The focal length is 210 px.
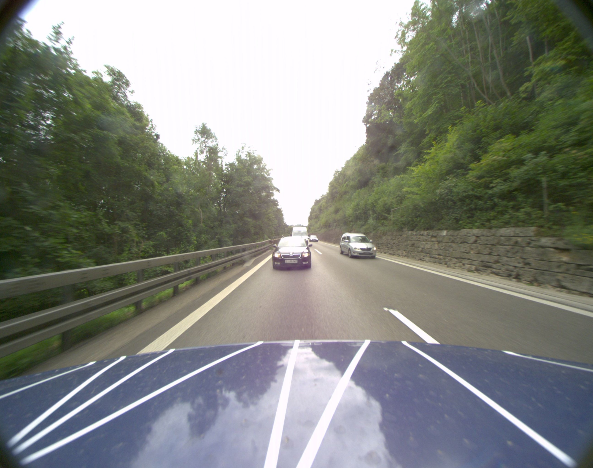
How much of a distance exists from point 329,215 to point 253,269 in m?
41.0

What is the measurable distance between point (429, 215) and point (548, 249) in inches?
235

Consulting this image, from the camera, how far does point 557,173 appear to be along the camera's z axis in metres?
6.02

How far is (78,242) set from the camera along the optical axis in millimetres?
8174

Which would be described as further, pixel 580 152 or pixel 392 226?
pixel 392 226

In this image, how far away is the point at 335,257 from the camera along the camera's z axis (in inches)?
538

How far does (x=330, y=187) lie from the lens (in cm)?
7697

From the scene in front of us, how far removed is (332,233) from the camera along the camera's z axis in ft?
135

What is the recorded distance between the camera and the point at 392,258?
13.1 meters

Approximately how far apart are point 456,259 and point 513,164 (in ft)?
13.1

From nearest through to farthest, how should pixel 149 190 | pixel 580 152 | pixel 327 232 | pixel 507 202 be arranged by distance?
pixel 580 152 → pixel 507 202 → pixel 149 190 → pixel 327 232

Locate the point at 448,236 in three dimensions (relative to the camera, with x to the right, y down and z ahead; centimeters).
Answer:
(695, 1, 959)

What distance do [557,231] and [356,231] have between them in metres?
18.6

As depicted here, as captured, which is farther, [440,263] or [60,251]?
[440,263]

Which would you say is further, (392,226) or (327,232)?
(327,232)

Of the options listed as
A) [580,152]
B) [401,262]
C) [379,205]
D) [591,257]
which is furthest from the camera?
[379,205]

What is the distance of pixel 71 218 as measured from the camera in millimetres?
6348

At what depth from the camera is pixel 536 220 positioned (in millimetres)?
6386

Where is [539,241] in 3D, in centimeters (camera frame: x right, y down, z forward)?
(694, 14, 597)

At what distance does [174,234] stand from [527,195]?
1749 cm

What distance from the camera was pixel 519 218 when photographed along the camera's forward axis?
6795 mm

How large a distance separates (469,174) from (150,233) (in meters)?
17.1

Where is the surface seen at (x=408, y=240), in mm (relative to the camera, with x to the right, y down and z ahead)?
(6883, 226, 12948)
